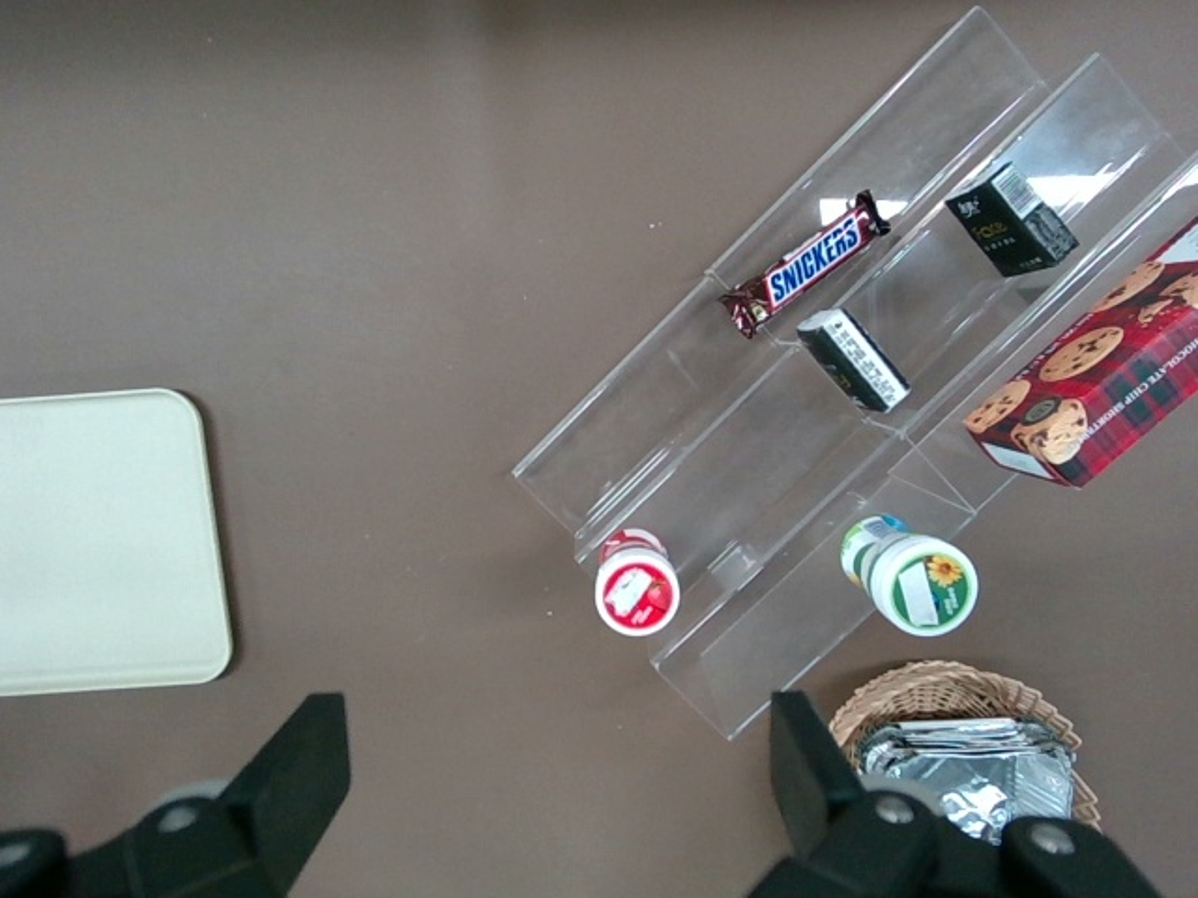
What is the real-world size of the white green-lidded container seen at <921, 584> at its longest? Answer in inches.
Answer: I'd put the white green-lidded container seen at <921, 584> at 3.3 inches.
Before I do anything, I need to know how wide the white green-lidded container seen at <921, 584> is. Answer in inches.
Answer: About 1.9 inches, judging by the image.
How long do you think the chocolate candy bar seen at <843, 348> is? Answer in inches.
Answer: I make the chocolate candy bar seen at <843, 348> about 3.0 inches.
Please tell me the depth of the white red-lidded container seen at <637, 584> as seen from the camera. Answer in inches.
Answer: Close to 17.0 inches.
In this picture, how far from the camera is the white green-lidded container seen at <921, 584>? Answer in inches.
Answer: Roughly 15.1 inches.
